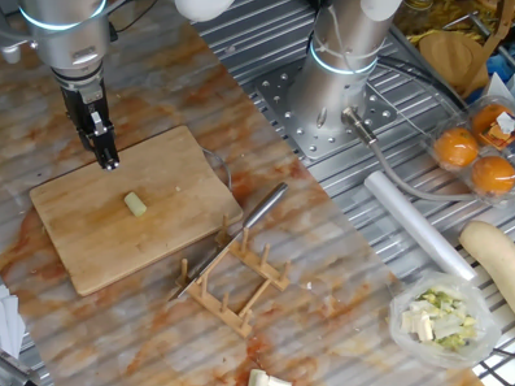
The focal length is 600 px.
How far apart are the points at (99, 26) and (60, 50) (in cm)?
5.4
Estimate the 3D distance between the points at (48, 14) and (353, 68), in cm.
60.6
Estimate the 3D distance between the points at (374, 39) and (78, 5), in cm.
56.3
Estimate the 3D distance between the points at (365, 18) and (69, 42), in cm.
51.1
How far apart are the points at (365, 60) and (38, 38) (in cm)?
60.3
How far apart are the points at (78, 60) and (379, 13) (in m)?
0.510
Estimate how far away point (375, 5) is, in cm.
93.5
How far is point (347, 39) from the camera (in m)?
1.014
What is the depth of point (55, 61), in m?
0.732
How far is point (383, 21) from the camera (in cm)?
98.2
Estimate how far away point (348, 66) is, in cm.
106.7
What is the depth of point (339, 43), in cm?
102.8
